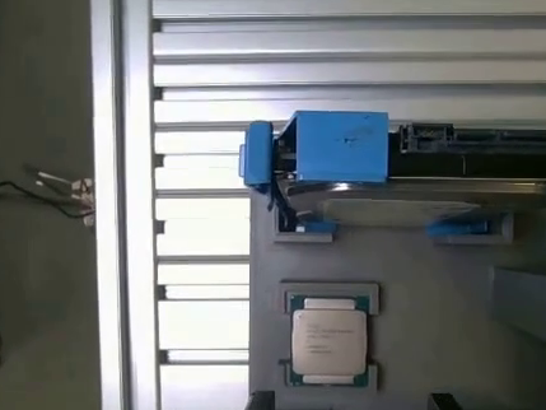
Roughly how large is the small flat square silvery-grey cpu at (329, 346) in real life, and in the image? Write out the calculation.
True size: about 4.3 cm
Opposite edges: (292, 346), (367, 346)
Size in pixels = 367 - 292 = 75 px
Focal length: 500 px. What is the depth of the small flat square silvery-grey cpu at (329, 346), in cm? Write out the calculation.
Distance from the camera = focal length * true size / size in pixels = 500 * 4.3 / 75 = 28.7 cm
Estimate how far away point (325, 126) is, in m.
0.141
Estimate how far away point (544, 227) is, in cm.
29.2
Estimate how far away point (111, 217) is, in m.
0.302
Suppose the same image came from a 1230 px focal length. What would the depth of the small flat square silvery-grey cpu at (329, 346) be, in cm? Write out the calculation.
Distance from the camera = focal length * true size / size in pixels = 1230 * 4.3 / 75 = 70.5 cm
